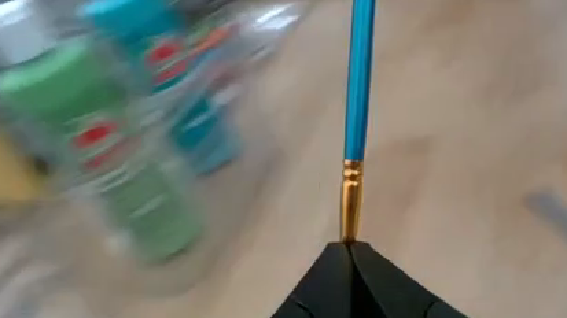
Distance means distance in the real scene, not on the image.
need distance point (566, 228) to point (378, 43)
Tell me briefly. It's about 25.9 cm.
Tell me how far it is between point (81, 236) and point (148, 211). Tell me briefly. Roughly 11.4 cm in a straight line.
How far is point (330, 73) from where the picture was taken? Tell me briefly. Estimated at 41.5 cm.
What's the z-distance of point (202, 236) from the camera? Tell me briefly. Approximately 30.4 cm.
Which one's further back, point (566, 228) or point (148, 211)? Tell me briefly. Point (148, 211) is further.
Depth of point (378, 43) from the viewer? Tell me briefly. 42.8 cm from the camera.
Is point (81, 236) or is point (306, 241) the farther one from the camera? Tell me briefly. Point (81, 236) lies farther out.
